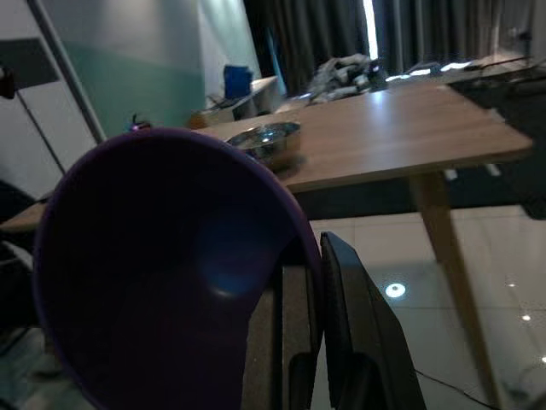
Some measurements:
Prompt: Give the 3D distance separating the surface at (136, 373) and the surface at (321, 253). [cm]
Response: About 7.5 cm, straight-line.

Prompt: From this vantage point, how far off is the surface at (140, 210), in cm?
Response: Approximately 11.9 cm.

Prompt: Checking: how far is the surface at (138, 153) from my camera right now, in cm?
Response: Roughly 9.2 cm from the viewpoint.

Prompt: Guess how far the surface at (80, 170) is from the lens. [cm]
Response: Estimated at 9.1 cm.

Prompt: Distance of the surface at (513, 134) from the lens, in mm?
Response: The camera is 561 mm from the surface at (513, 134).

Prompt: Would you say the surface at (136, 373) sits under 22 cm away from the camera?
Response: Yes

